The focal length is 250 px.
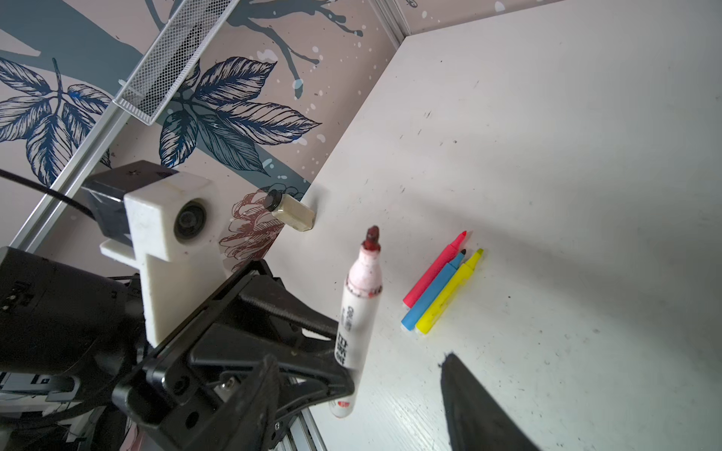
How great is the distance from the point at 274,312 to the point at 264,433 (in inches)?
2.75

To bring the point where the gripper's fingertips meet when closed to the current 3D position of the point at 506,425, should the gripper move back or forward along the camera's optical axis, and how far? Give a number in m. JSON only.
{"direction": "back", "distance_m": 0.032}

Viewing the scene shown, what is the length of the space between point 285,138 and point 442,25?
0.456 metres

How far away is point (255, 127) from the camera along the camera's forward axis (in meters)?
0.596

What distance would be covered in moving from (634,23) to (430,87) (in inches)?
11.07

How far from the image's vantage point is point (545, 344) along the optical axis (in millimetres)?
240

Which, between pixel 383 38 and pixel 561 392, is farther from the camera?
pixel 383 38

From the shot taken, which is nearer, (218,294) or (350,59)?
(218,294)

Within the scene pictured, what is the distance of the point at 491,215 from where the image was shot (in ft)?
1.064

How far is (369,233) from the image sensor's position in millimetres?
90

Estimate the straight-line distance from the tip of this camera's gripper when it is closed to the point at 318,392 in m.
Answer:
0.049

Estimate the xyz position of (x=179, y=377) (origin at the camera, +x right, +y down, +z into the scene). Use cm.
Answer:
(-8.6, 7.0, 12.1)

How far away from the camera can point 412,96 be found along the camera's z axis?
1.750 ft

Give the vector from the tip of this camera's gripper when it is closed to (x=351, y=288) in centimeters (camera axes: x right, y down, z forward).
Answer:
(-0.2, -2.6, 0.3)

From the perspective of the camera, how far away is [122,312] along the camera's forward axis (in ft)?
0.550

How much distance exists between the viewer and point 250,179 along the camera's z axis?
629mm

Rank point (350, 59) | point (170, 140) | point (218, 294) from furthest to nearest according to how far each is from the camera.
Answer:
point (350, 59) → point (170, 140) → point (218, 294)

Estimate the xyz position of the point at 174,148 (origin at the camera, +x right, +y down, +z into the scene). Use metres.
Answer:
(-0.386, -0.142, 0.526)

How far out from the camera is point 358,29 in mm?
648

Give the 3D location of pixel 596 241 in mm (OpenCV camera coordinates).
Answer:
(231, 18, 248)

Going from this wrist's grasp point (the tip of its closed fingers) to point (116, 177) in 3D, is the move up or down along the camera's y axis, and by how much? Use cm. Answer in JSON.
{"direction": "up", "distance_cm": 6.8}

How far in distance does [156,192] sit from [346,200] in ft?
1.386

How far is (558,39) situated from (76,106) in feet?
2.562

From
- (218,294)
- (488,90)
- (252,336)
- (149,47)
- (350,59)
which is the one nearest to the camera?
(252,336)

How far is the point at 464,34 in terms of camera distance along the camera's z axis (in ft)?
1.679

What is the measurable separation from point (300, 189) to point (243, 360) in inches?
24.31
